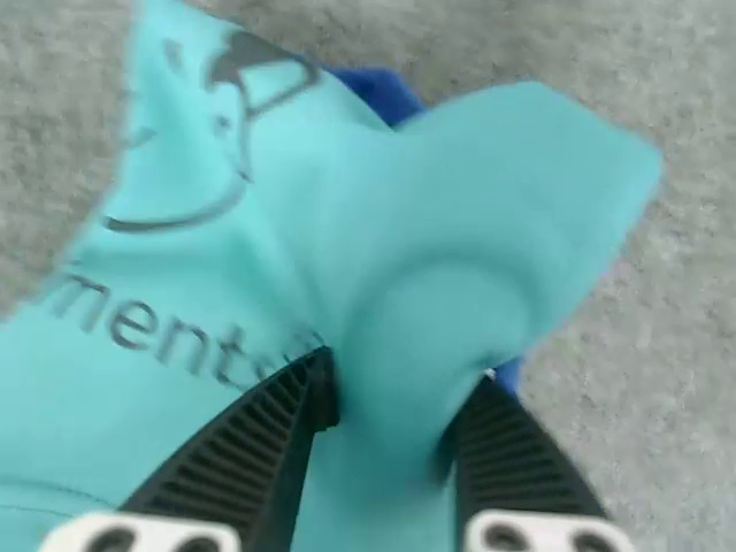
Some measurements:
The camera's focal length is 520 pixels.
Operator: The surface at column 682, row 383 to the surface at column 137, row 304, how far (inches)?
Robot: ~10.1 inches
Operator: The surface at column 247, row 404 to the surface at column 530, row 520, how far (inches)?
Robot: ~2.3 inches
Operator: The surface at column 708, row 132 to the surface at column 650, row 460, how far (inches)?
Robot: ~6.6 inches
